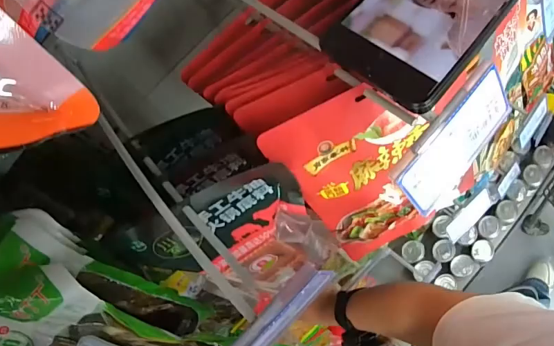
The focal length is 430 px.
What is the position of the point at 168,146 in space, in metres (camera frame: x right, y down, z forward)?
(-0.084, -0.019, 0.325)

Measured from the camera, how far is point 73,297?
271 millimetres

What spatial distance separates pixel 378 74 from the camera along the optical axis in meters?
0.212

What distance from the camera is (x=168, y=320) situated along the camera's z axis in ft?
1.316

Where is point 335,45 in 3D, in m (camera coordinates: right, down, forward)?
(0.033, -0.071, 0.229)

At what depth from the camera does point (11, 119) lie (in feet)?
0.350

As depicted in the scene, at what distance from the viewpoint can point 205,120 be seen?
324 mm

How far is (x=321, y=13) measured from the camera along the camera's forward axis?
0.962ft

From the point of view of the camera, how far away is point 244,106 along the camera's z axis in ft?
0.963

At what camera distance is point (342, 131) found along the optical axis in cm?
28.8

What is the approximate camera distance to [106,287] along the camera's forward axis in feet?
1.108
